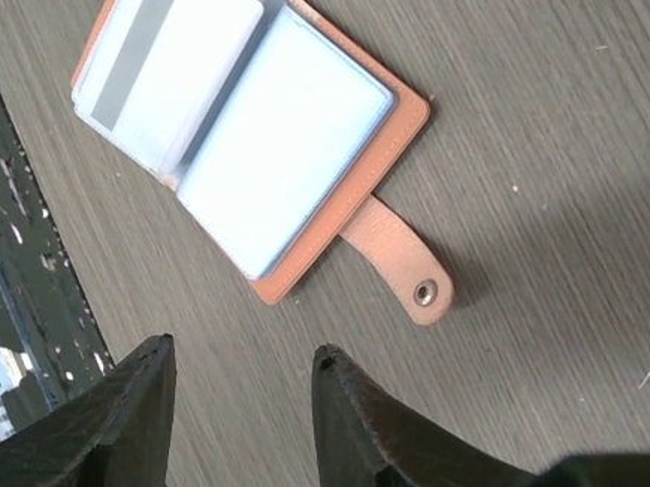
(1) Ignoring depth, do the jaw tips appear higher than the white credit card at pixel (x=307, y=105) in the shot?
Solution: no
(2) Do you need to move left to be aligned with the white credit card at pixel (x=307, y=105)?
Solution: no
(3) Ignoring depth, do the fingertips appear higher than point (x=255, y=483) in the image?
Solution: yes
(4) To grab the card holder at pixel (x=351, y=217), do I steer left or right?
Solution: right
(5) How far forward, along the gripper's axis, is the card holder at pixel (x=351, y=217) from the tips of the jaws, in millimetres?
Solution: 102 mm
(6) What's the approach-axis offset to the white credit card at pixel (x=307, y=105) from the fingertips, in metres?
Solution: 0.130 m
